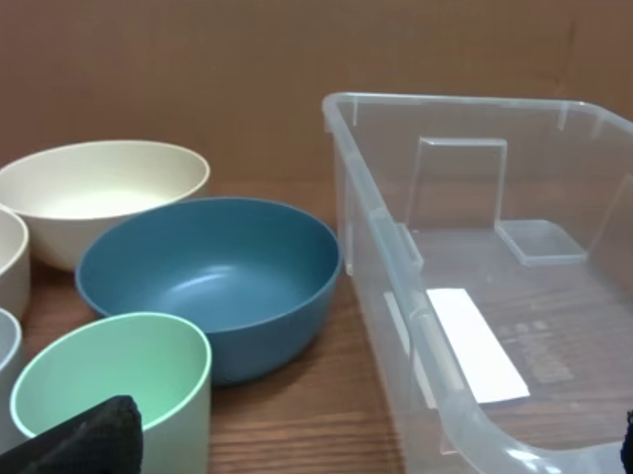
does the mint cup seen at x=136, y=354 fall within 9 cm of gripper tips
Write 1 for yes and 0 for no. 0
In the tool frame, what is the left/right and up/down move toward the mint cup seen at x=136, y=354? Go 12.8 cm to the left and 8.6 cm down.
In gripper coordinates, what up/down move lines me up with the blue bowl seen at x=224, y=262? It's 12.0 cm down.
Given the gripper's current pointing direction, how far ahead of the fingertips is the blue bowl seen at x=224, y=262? Something like 29.5 cm.
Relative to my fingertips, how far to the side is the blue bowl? That's 13.7 cm to the left.
